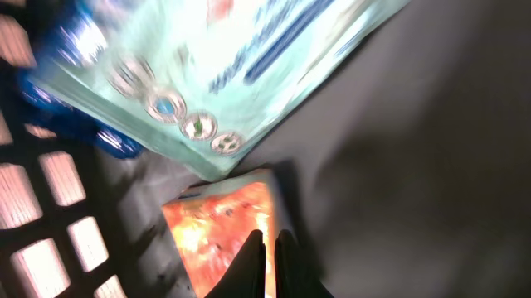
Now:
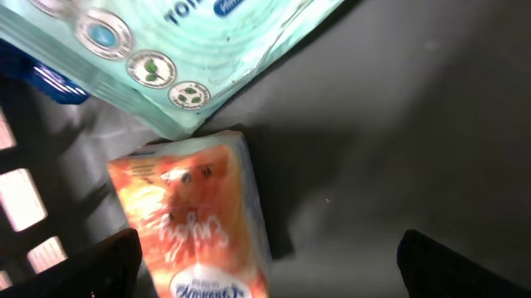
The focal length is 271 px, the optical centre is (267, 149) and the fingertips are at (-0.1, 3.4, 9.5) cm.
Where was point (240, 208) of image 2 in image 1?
[276, 233]
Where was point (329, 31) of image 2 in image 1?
[335, 81]
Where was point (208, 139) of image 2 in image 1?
[244, 178]
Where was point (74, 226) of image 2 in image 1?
[129, 265]
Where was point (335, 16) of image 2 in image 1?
[339, 69]
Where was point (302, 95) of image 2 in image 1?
[319, 133]
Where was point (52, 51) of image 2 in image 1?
[126, 122]
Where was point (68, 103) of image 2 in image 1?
[124, 158]
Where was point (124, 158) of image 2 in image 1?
[176, 201]
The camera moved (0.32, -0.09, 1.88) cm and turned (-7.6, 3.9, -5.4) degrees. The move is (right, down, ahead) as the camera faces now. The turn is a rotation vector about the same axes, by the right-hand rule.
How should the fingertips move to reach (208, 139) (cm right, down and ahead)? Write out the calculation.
Match in image 1: (244, 178)
Lens distortion: small
Without the rotation = (244, 178) rotated by (7.6, -3.9, 5.4) degrees = (224, 139)
Shift in x = 224 - 208 = 16 px
Pixels from centre = 224 - 267 = -43 px
Depth = (focal length × move right - pixels from centre × move ahead) / shift = (271 × 0.32 - (-43) × 1.88) / 16 = (86.72 - (-80.84)) / 16 = 167.56 / 16 = 10.5 cm
Right of the camera = (x - centre x) × depth / focal length = (208 - 267) × 10.5 / 271 = -2.3 cm
Down from the camera = (y - centre y) × depth / focal length = (139 - 149) × 10.5 / 271 = -0.4 cm
Offset = (right, down, depth) - fingertips = (-2.3, -0.4, 10.5) - (-0.1, 3.4, 9.5) = (-2.2, -3.8, 1.0) cm
Is that point where the fingertips would close? no
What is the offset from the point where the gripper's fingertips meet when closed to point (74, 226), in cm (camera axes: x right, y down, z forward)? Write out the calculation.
Match in image 1: (129, 265)
Lens distortion: small
Without the rotation = (129, 265) rotated by (7.6, -3.9, 5.4) degrees = (103, 214)
Shift in x = 103 - 74 = 29 px
Pixels from centre = 103 - 267 = -164 px
Depth = (focal length × move right - pixels from centre × move ahead) / shift = (271 × 0.32 - (-164) × 1.88) / 29 = (86.72 - (-308.32)) / 29 = 395.04 / 29 = 13.6 cm
Right of the camera ≈ -9.9 cm
Down from the camera ≈ 3.9 cm
Offset = (right, down, depth) - fingertips = (-9.9, 3.9, 13.6) - (-0.1, 3.4, 9.5) = (-9.8, 0.5, 4.1) cm
Is that point where the fingertips would close? no
